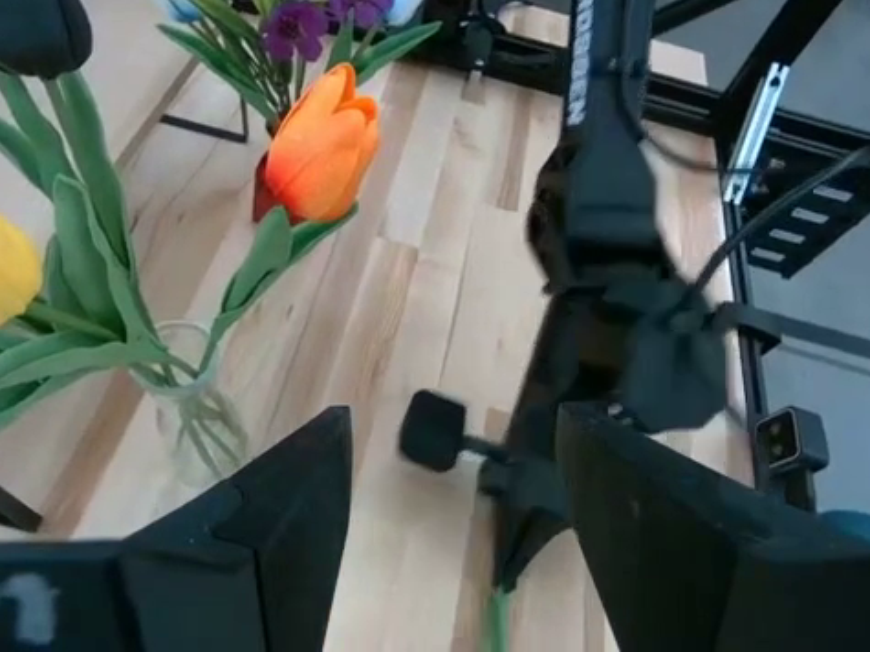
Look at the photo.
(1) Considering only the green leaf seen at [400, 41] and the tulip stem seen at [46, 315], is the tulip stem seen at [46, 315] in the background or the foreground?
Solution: The foreground.
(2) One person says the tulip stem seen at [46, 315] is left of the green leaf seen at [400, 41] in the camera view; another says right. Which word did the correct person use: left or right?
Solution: Left.
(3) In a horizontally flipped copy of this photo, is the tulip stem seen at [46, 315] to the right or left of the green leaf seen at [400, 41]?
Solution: Right.
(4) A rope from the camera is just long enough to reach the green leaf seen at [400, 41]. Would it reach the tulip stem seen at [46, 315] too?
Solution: Yes.
